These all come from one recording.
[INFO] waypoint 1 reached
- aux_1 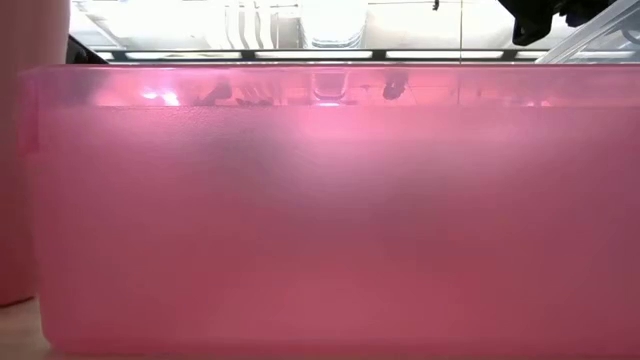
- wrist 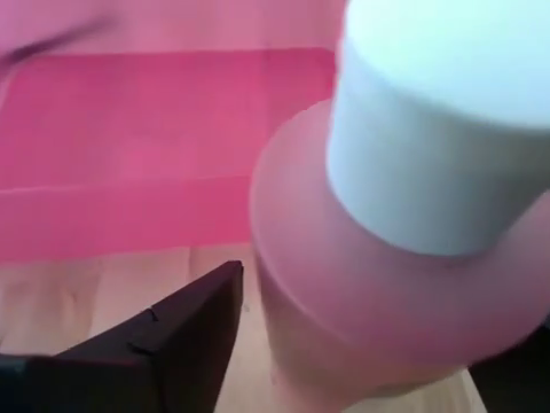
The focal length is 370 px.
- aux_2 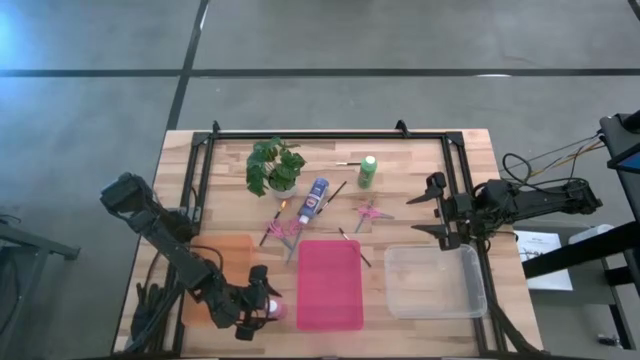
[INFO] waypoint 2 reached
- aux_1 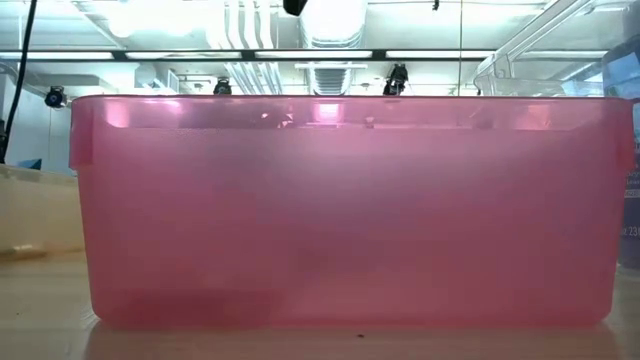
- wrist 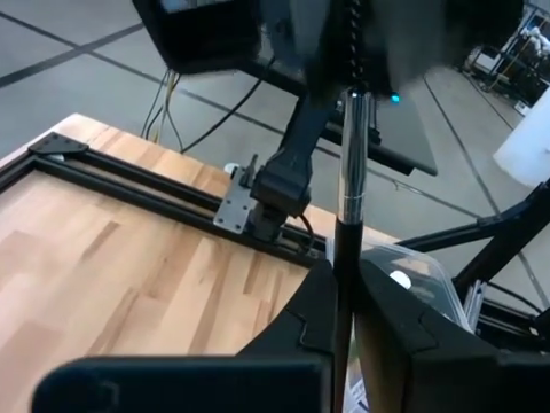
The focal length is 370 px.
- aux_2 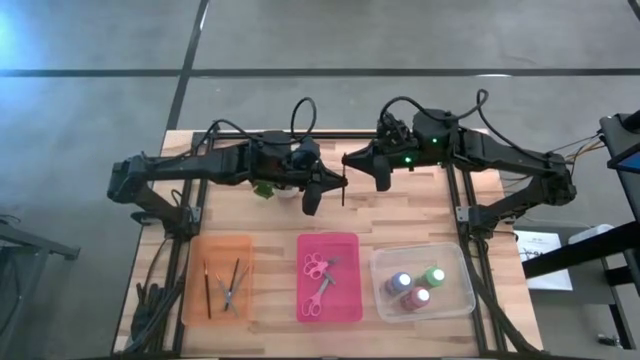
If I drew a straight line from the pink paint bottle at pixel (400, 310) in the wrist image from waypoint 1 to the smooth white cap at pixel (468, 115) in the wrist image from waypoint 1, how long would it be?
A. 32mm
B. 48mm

A. 32mm

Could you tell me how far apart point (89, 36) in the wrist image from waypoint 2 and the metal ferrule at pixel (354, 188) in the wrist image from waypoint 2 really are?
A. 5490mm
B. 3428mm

B. 3428mm

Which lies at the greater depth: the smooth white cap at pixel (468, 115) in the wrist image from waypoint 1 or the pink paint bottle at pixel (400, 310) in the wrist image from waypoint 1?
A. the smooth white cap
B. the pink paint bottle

B. the pink paint bottle

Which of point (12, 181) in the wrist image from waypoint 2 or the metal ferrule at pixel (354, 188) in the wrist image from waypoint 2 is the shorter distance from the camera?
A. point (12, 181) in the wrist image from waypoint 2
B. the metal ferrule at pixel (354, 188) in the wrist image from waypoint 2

B. the metal ferrule at pixel (354, 188) in the wrist image from waypoint 2

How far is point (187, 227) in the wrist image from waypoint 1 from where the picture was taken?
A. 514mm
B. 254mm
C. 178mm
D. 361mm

C. 178mm

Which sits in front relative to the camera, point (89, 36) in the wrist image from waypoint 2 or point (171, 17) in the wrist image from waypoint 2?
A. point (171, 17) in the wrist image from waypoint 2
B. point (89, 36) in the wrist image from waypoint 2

A. point (171, 17) in the wrist image from waypoint 2

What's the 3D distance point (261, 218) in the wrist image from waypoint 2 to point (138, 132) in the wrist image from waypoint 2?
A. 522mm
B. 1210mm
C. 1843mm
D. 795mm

C. 1843mm

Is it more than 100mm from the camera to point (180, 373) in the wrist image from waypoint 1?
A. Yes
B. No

B. No

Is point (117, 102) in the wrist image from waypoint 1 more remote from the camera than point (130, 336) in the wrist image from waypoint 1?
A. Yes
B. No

A. Yes

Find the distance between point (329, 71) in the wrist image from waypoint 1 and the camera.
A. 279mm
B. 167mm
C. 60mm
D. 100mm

A. 279mm

